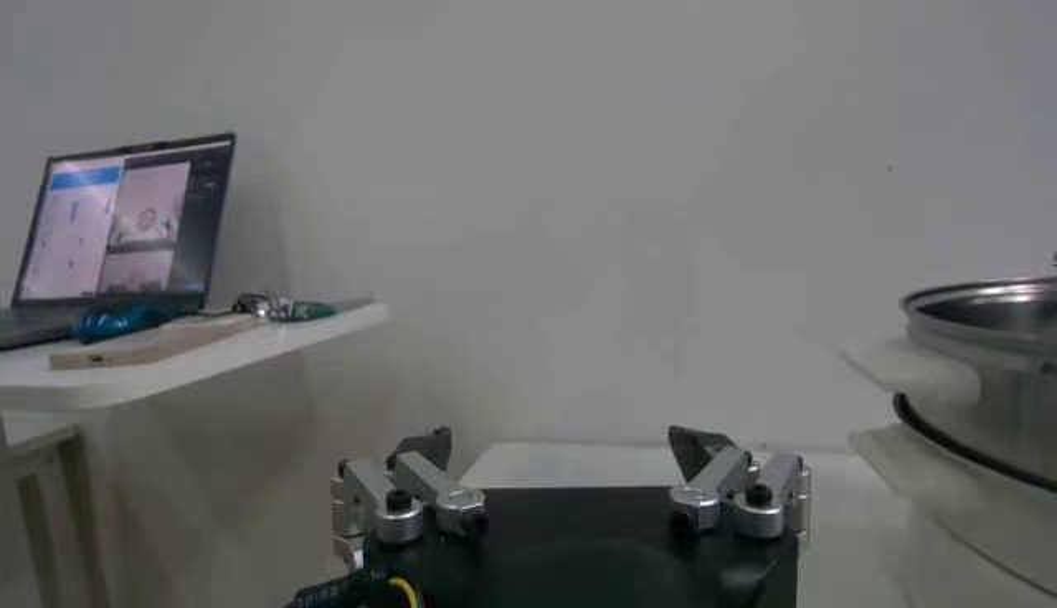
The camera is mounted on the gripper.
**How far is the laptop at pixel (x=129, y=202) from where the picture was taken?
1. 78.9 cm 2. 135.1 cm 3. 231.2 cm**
1

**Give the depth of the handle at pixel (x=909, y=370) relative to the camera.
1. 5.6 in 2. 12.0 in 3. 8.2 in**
2

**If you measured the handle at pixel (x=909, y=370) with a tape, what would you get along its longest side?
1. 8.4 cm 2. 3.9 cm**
1

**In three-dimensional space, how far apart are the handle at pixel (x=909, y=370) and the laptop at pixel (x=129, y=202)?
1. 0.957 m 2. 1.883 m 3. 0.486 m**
1

